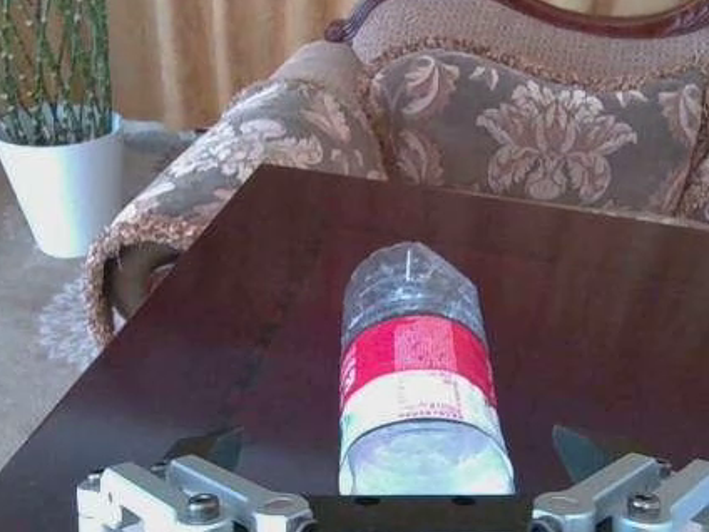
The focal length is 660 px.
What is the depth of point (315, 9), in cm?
208.9
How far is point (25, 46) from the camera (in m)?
1.664
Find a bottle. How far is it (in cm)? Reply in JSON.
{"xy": [422, 435], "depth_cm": 21.9}
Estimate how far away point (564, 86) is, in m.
1.340
